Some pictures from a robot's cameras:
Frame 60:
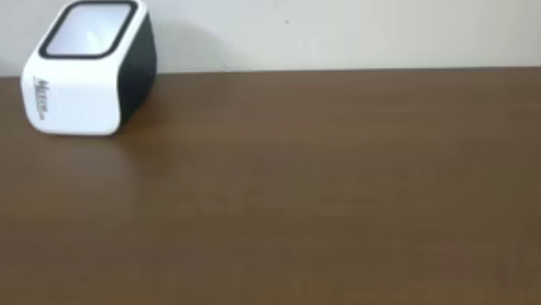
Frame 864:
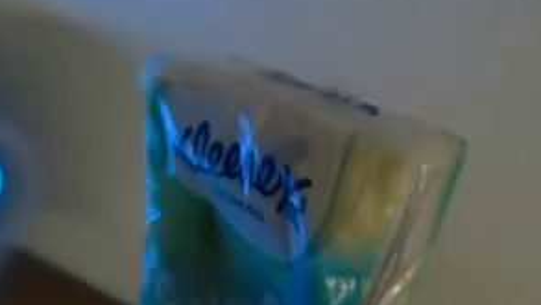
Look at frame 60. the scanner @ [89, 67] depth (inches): 20.5
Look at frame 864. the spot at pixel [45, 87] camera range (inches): 9.3
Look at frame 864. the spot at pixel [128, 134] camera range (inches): 9.6
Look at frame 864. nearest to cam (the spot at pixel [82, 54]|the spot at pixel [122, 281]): spot at pixel [82, 54]
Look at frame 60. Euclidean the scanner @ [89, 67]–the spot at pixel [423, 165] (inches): 11.4
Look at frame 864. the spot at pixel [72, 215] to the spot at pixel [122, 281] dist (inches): 1.7
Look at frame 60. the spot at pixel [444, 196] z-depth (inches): 16.3
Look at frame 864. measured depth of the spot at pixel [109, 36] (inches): 8.6
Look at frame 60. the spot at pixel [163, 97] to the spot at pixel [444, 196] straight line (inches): 12.2
